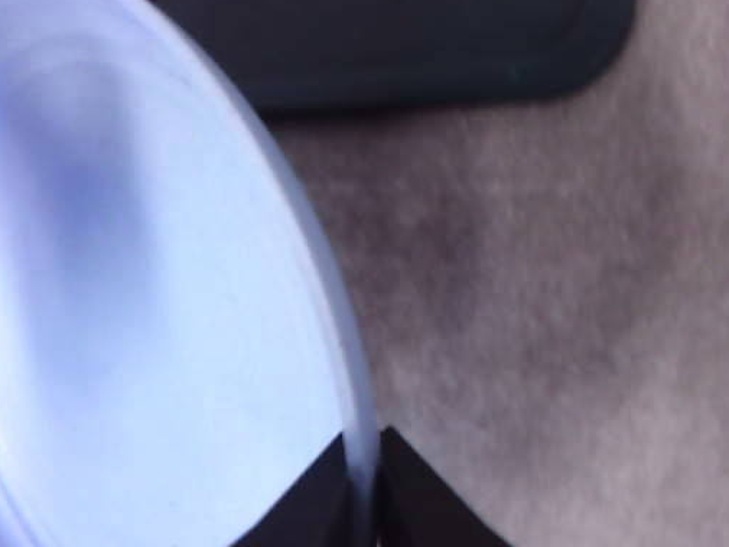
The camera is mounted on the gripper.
Question: I want to know how far the surface at 266,106 is from the camera. Report lengths in millimeters. Tell me briefly.
Answer: Estimated at 241 millimetres.

Question: Between the surface at 601,397 and the surface at 266,106, what's the distance? Report lengths in millimeters. Tell me briefly.
Answer: Close to 152 millimetres.

Question: From where this photo was taken, how far away is the surface at 454,455? Report lengths in millimeters. Tell me briefly.
Answer: 202 millimetres.

Question: The surface at 378,57 or the surface at 81,259, farther from camera? Answer in a sentence.
Answer: The surface at 378,57 is further.

Question: Report the depth value at the surface at 540,143. Report lengths in millimeters. Tell me briefly.
Answer: Maybe 195 millimetres.

Question: Give me the direct distance from the surface at 81,259 to the surface at 540,143. Report lengths in millimeters. Tell me briefly.
Answer: Roughly 134 millimetres in a straight line.

